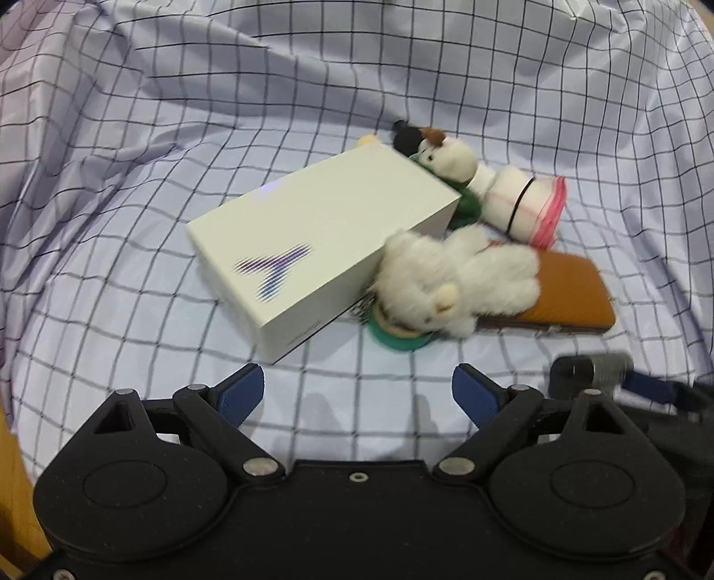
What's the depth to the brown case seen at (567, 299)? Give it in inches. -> 9.2 in
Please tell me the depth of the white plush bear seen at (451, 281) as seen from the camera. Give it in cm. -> 18.8 cm
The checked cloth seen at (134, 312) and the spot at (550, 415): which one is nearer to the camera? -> The spot at (550, 415)
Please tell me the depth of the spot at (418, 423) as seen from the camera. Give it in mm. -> 181 mm
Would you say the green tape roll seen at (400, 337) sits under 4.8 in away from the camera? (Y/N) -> N
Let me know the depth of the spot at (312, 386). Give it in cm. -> 19.6 cm
